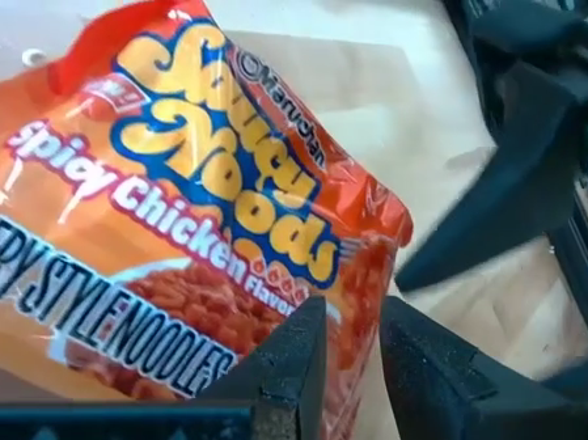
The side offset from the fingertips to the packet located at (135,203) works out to 5 centimeters to the left.
